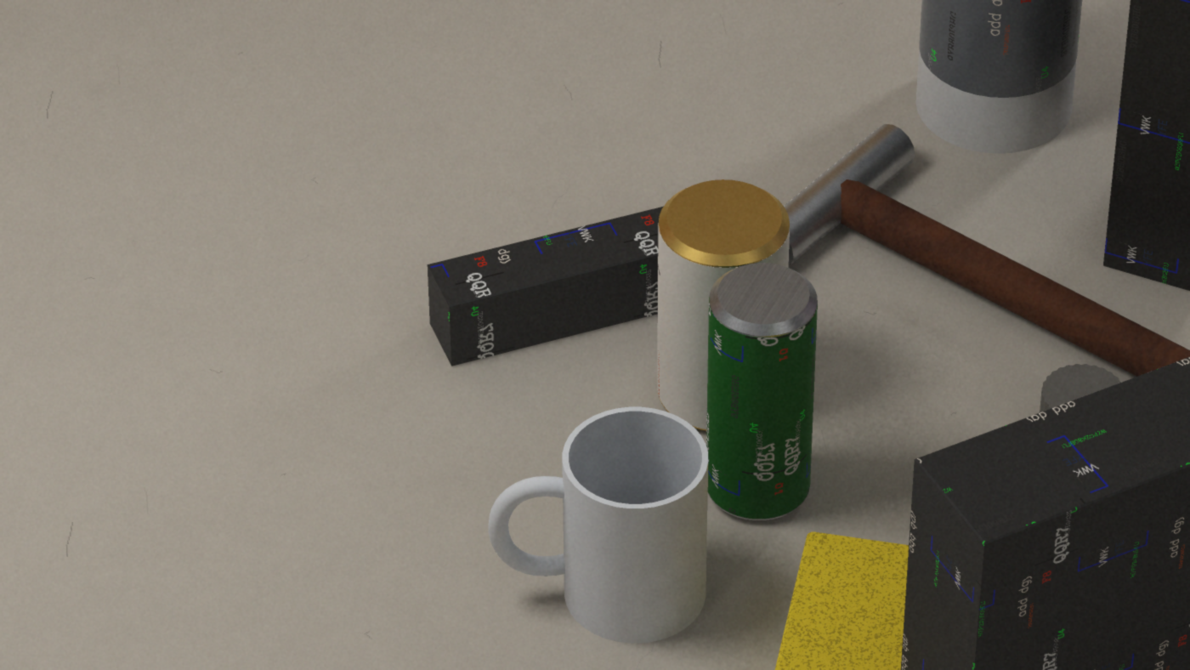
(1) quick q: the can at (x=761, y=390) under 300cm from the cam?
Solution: Yes.
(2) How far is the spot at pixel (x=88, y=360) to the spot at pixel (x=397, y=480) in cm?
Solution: It comes to 19cm.
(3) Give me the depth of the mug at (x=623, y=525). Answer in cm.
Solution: Close to 198cm.
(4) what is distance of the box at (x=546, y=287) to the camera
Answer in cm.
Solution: Maybe 217cm.
